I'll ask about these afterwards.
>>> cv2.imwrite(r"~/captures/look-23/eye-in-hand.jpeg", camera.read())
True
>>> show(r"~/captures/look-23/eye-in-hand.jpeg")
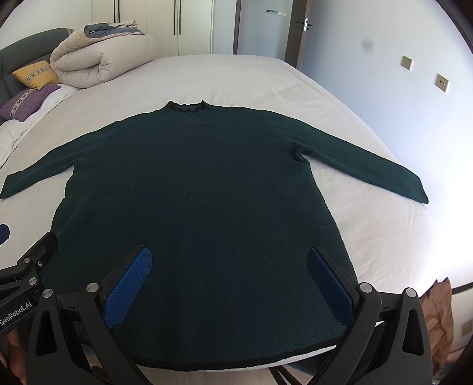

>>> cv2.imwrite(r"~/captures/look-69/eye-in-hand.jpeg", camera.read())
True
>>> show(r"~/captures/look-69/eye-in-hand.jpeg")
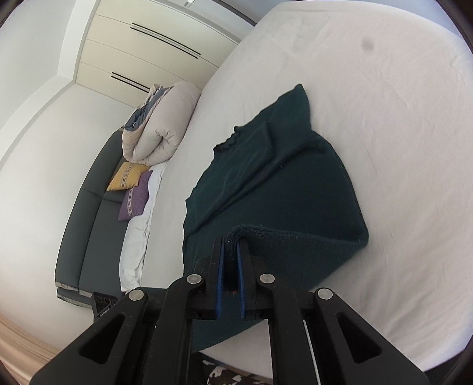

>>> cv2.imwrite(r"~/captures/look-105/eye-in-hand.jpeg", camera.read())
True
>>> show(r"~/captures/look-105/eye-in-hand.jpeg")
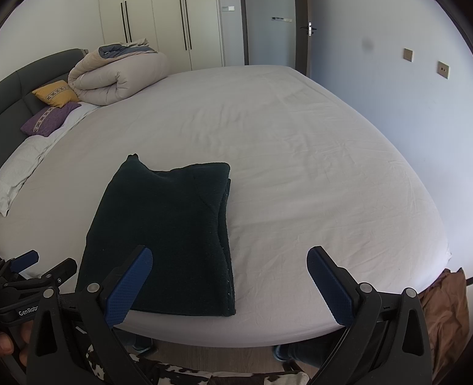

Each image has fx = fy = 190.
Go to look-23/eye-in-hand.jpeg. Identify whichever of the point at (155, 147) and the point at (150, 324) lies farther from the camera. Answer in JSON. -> {"answer": "point at (155, 147)"}
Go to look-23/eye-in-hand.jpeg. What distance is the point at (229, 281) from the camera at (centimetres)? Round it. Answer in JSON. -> {"answer_cm": 19}
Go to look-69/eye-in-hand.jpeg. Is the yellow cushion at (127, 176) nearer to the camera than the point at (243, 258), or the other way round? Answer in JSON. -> {"answer": "point at (243, 258)"}
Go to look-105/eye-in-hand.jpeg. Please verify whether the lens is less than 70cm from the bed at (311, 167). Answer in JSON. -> {"answer": true}
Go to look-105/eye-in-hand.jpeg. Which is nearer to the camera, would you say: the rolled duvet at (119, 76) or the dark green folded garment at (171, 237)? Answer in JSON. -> {"answer": "dark green folded garment"}
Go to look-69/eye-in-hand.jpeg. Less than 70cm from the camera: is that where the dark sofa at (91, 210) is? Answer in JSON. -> {"answer": false}
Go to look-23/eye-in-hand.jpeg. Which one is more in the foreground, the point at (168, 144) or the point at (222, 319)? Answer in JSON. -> {"answer": "point at (222, 319)"}
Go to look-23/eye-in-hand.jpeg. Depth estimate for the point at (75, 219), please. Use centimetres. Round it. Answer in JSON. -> {"answer_cm": 22}
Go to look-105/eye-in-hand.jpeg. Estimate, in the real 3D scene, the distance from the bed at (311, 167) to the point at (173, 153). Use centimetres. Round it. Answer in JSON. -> {"answer_cm": 29}
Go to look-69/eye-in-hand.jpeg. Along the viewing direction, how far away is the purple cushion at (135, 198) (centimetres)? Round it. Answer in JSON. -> {"answer_cm": 139}
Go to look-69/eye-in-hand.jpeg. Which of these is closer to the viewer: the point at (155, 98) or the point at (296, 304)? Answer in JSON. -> {"answer": "point at (296, 304)"}
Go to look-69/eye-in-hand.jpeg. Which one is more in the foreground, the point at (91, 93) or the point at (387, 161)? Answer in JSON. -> {"answer": "point at (387, 161)"}
